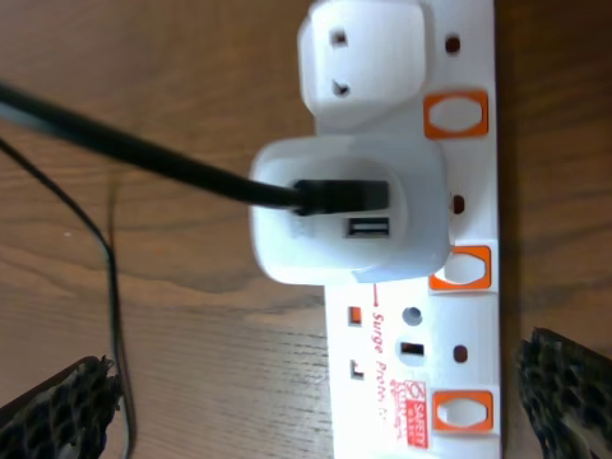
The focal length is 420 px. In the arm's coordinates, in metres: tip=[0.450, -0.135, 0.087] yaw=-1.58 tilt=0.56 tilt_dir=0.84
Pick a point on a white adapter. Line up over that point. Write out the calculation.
White adapter: at (376, 246)
Where the gripper would land: (380, 307)
Error right in the picture ≈ 0.008 m
Error up in the picture ≈ 0.027 m
Picture right, in the arm's axes = (cos(yaw), sin(yaw)) = (cos(-1.58), sin(-1.58)) = (-0.009, -1.000)
Picture up, in the arm's axes = (-sin(yaw), cos(yaw)) = (1.000, -0.009)
Move = error right × picture right + error up × picture up = 0.008 × (-0.009, -1.000) + 0.027 × (1.000, -0.009) = (0.027, -0.008) m
Target = tip + move = (0.450, -0.135) + (0.027, -0.008) = (0.477, -0.143) m
Distance to move = √(0.027² + (-0.008)²) = 0.028 m
Lined up before the move (within 0.02 m)? 0.028 ≥ 0.02, so no
